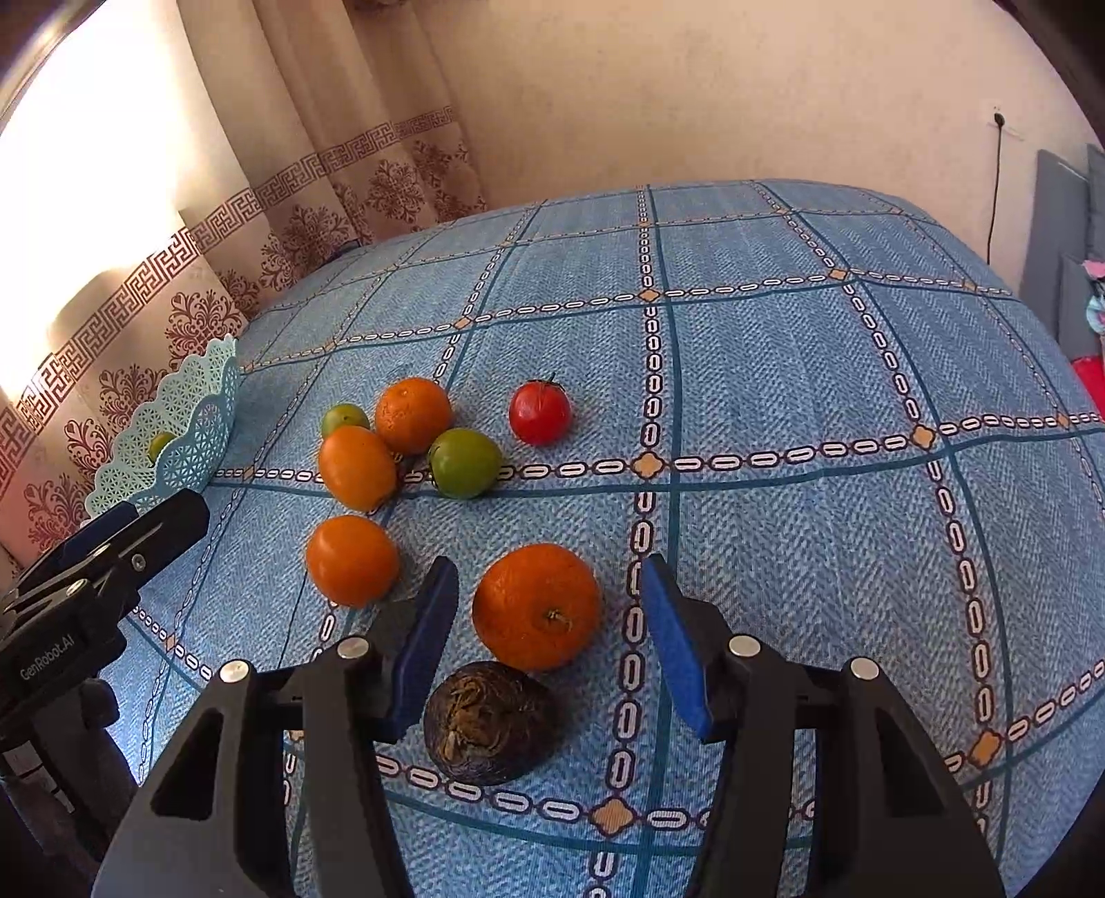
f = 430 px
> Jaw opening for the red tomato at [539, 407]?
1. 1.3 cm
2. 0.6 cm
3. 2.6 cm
3. 2.6 cm
